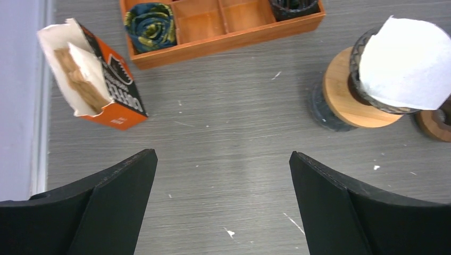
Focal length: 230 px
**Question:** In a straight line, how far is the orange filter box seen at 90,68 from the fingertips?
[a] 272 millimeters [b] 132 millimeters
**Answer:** a

